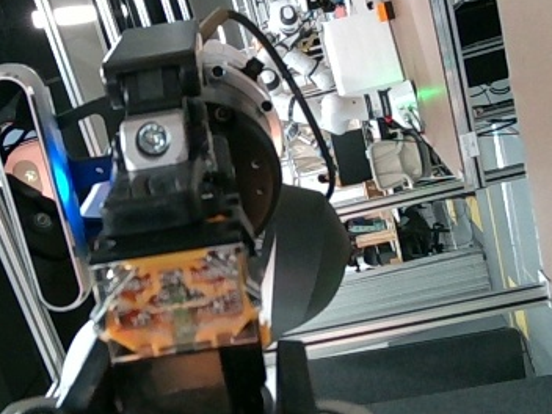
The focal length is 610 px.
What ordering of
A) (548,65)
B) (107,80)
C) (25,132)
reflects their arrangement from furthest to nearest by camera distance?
(548,65) → (25,132) → (107,80)

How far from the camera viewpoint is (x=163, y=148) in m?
0.147

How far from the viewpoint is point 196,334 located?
137mm

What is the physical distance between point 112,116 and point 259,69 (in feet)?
0.255

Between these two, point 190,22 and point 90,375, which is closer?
point 90,375

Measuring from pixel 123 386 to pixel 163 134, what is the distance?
0.059 meters

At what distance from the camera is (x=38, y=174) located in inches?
9.91

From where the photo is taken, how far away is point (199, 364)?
13.9 cm

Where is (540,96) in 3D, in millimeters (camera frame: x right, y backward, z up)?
(470, -1092, 199)

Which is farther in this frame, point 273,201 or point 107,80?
point 273,201

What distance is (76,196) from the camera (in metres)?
0.258

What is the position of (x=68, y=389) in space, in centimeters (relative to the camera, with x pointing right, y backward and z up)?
(-4.7, -13.7, -4.1)

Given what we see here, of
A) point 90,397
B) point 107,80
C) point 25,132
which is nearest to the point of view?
point 90,397

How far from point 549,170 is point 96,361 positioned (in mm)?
1159

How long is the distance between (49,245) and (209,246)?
15.3 cm

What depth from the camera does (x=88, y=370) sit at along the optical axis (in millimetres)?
139

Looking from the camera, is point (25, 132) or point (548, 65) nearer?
point (25, 132)

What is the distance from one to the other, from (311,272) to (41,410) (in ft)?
1.128

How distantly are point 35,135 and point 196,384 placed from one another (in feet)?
0.501

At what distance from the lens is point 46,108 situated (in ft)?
0.811

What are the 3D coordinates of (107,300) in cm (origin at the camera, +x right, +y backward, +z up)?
(-3.7, -13.3, -2.0)

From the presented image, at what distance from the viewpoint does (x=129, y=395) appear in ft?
0.455

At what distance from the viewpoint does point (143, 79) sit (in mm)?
150
